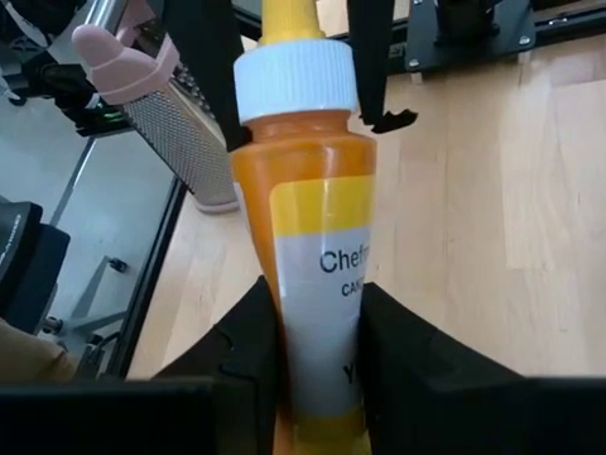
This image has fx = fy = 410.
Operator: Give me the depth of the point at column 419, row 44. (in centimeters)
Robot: About 46.4cm.
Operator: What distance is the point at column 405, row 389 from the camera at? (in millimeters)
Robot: About 68mm.
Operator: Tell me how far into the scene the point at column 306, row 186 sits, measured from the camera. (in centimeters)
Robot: About 8.0cm.
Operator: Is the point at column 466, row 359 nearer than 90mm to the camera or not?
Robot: Yes.
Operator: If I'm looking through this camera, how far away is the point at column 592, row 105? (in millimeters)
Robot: About 381mm.
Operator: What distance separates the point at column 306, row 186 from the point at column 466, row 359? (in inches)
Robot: About 1.6in.
